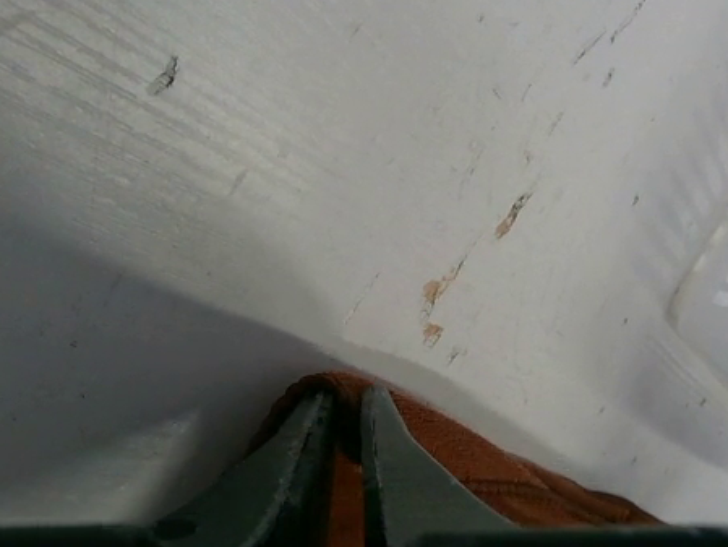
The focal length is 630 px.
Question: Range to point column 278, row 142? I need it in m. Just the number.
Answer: 0.127

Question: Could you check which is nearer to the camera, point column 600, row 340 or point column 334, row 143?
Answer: point column 334, row 143

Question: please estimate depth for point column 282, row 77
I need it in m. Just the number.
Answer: 0.123

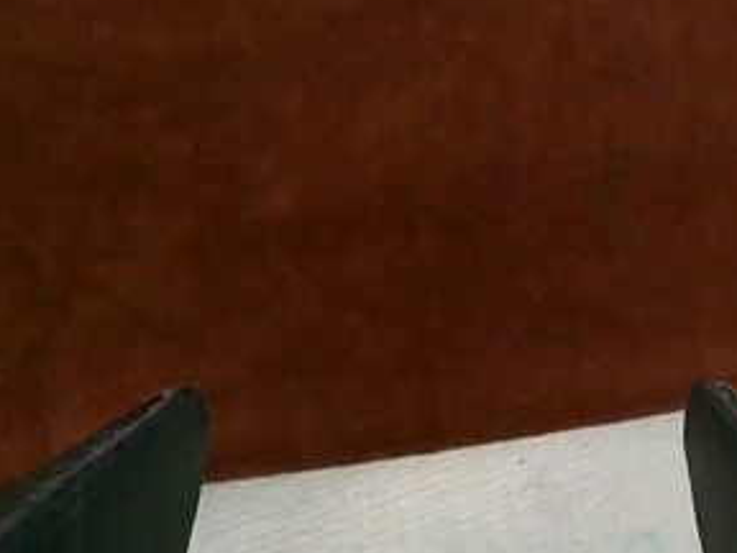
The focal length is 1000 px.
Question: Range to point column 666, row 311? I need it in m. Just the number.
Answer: 0.320

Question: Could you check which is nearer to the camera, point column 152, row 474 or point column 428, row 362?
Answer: point column 152, row 474

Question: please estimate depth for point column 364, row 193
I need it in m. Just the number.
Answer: 0.292

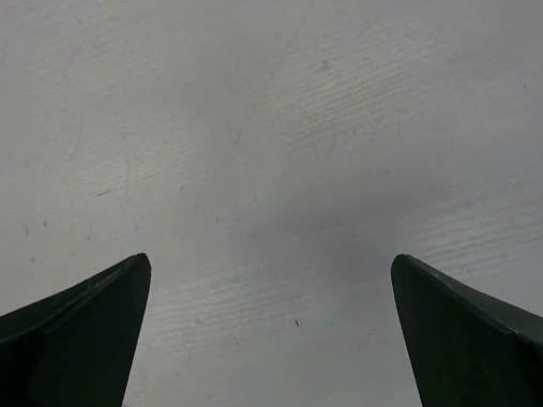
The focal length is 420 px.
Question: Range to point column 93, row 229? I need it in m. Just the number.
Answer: 0.263

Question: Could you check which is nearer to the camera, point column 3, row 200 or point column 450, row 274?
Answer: point column 450, row 274

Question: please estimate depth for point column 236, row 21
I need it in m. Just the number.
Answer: 0.229

